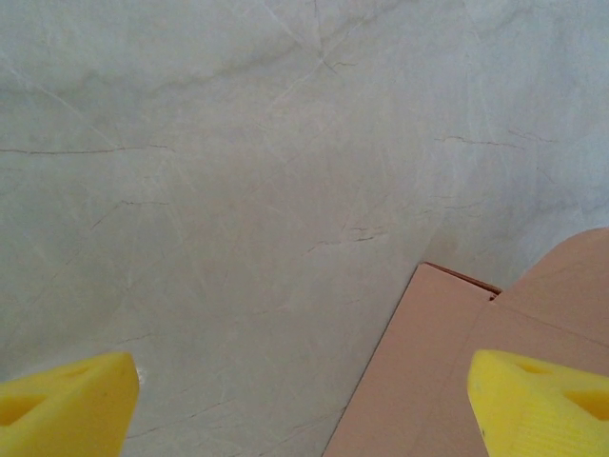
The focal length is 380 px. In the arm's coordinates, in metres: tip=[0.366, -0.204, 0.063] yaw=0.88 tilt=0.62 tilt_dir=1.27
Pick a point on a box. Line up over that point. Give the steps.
Box: pixel (439, 362)
Going straight down, the gripper lands at: (231, 309)
Offset right in the image: about 0.069 m
Offset up in the image: about -0.026 m
Image right, in the arm's axes = (cos(yaw), sin(yaw)) = (cos(0.88), sin(0.88)) = (0.637, 0.771)
Image up, in the arm's axes = (-sin(yaw), cos(yaw)) = (-0.771, 0.637)
Move = offset right * image right + offset up * image up = 0.069 * (0.637, 0.771) + (-0.026) * (-0.771, 0.637) = (0.064, 0.037) m
Target = tip + move = (0.366, -0.204) + (0.064, 0.037) = (0.430, -0.167) m
Length of the move = sqrt(0.064^2 + 0.037^2) = 0.074 m
Already lined up (within 0.02 m)? 0.074 >= 0.02, so no
